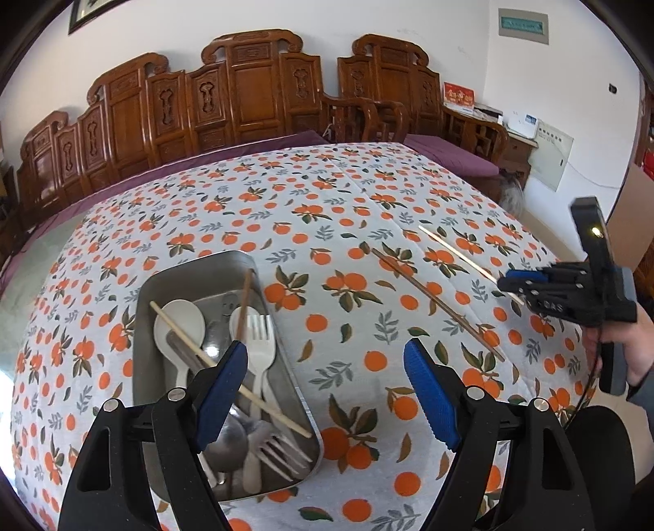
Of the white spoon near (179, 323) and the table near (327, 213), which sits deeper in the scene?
The table
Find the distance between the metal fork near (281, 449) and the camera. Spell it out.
Fifteen centimetres
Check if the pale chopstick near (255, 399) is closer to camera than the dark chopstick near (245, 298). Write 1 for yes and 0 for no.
1
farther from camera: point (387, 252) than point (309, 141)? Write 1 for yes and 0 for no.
0
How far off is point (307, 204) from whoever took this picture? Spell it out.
Forty-one centimetres
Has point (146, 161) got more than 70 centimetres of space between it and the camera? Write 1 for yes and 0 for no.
1
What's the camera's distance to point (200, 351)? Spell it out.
Nineteen centimetres
